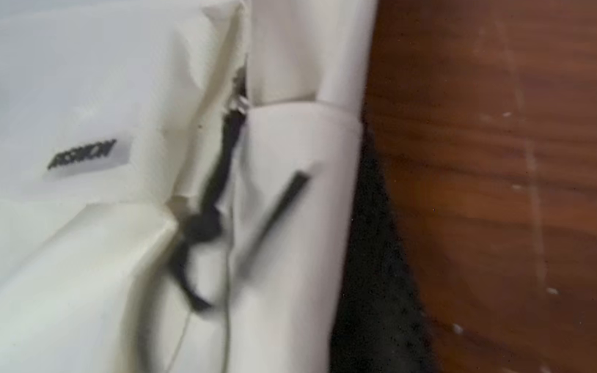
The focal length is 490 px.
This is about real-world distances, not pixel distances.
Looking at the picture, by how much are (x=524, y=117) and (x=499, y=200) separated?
1.04 inches

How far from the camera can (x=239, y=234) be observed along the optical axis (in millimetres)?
144

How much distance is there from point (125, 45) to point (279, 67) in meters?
0.071

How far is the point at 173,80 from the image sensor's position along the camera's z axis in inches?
6.91

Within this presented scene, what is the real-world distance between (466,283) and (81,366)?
119 mm

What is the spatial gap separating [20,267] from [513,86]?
0.172 metres

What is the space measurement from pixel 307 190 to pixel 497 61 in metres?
0.076

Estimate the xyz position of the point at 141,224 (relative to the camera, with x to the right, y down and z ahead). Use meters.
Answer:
(-0.046, 0.012, 0.166)

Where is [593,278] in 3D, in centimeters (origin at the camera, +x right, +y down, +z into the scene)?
(8.5, 2.4, 12.6)

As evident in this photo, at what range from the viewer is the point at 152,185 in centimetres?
16.3

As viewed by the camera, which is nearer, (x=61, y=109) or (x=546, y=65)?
(x=546, y=65)

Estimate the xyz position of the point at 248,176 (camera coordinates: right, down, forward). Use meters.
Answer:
(-0.012, -0.002, 0.147)

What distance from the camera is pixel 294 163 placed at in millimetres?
142

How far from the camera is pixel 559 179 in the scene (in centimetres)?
13.8

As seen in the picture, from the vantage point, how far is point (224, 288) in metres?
0.146

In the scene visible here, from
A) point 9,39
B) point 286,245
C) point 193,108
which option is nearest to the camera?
point 286,245

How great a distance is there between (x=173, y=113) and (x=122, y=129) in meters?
0.018

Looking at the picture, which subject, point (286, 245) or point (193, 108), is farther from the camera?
point (193, 108)

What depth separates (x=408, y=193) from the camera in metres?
0.158

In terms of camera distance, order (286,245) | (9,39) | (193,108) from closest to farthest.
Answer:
1. (286,245)
2. (193,108)
3. (9,39)

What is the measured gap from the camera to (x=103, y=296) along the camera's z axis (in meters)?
0.166

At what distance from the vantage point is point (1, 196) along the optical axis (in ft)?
0.646

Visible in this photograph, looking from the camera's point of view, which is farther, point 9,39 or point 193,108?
point 9,39
